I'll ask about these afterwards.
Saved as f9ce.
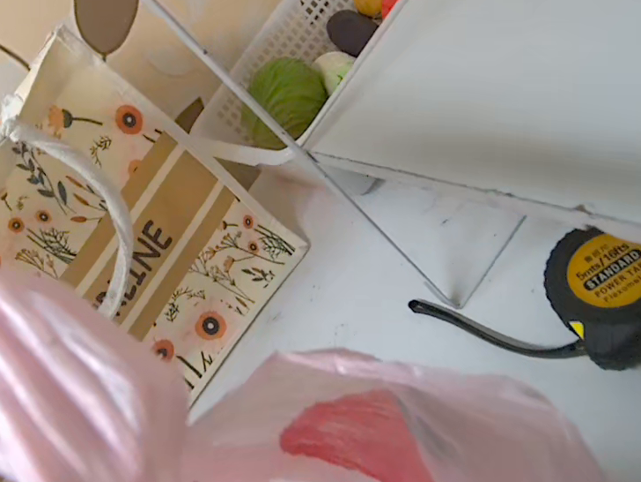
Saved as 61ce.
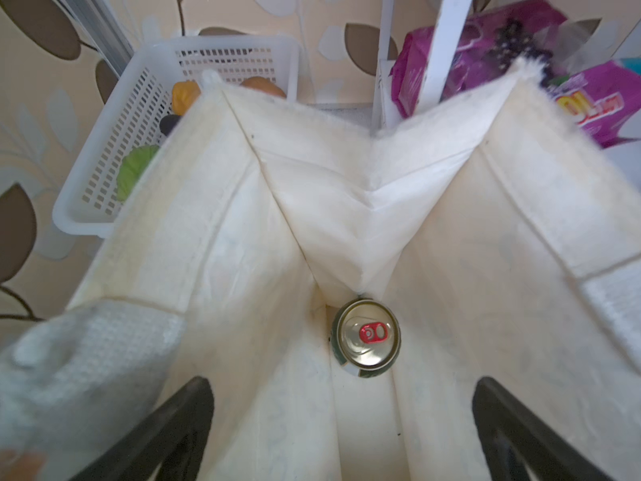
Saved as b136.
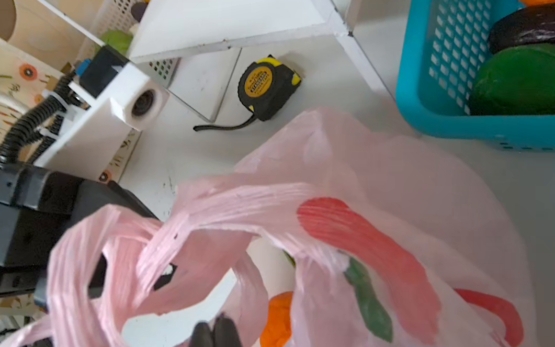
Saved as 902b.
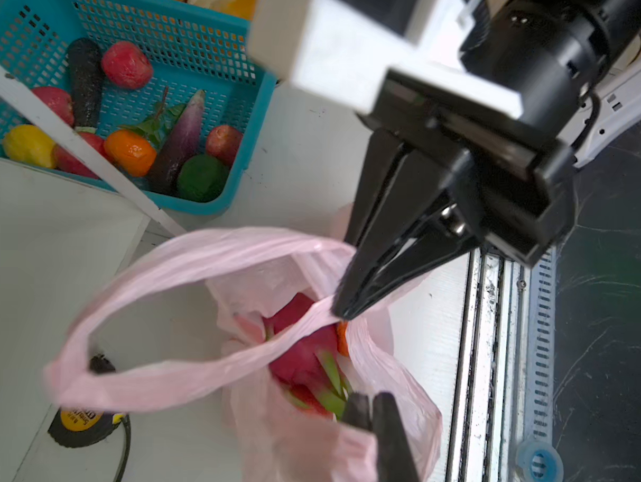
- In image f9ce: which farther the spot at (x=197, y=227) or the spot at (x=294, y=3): the spot at (x=294, y=3)
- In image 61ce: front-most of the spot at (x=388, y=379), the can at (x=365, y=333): the can at (x=365, y=333)
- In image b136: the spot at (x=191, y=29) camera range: 0.332m
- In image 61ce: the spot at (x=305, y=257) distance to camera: 0.213m
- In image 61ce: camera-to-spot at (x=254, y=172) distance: 0.125m
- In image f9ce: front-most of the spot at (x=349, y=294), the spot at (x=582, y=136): the spot at (x=582, y=136)
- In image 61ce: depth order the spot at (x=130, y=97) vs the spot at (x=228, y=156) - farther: the spot at (x=130, y=97)
